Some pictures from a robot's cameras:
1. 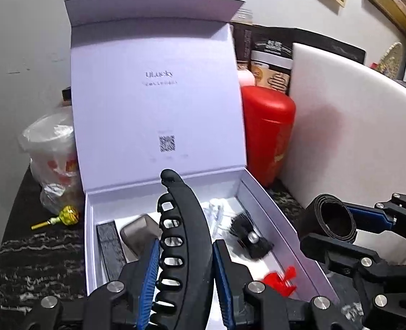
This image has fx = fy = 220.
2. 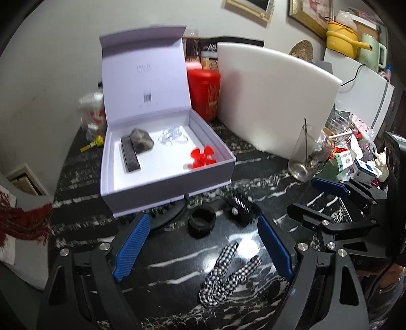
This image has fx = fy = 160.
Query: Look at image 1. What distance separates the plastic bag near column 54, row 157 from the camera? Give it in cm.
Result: 22.6cm
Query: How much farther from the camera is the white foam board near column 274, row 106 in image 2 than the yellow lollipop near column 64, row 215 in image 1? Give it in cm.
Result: 4.8cm
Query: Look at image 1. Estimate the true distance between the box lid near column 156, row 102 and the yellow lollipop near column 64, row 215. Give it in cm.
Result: 19.3cm
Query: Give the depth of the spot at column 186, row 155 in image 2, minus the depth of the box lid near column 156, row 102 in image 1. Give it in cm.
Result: 7.6cm
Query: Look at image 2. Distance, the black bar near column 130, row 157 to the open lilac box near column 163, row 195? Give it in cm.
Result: 11.9cm
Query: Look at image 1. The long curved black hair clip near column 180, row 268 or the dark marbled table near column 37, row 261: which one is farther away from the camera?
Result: the dark marbled table
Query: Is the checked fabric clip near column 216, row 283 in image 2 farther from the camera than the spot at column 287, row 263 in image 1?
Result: no
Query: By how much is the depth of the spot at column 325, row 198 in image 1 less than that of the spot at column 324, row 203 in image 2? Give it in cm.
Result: 12.6cm
